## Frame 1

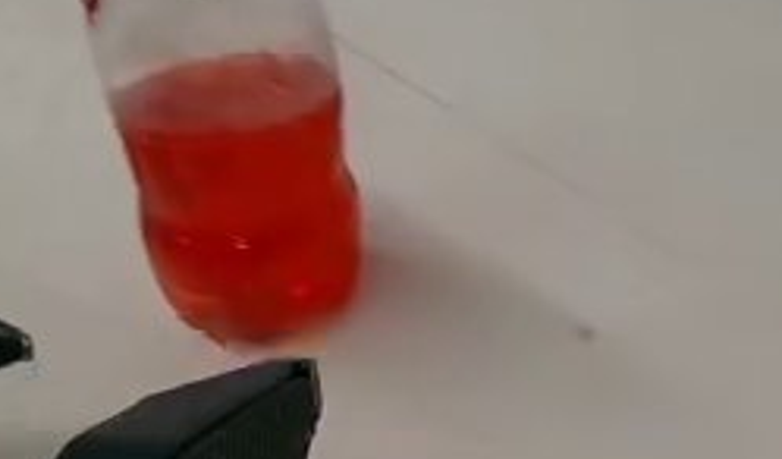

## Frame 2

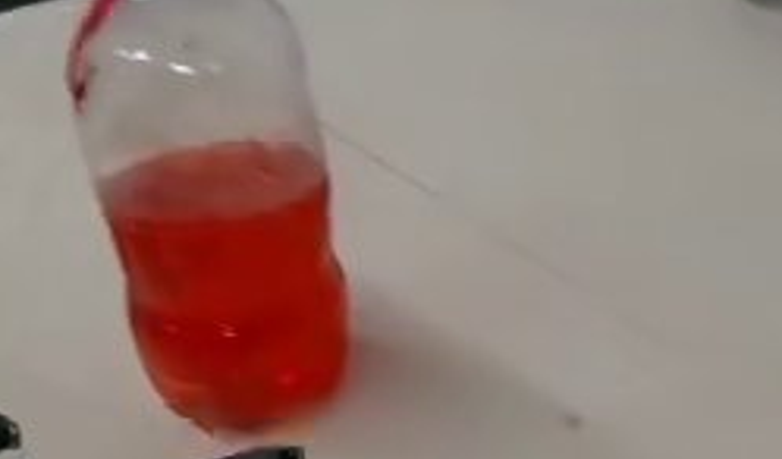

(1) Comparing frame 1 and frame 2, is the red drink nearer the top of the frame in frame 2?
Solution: no
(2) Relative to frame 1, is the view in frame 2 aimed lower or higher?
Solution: higher
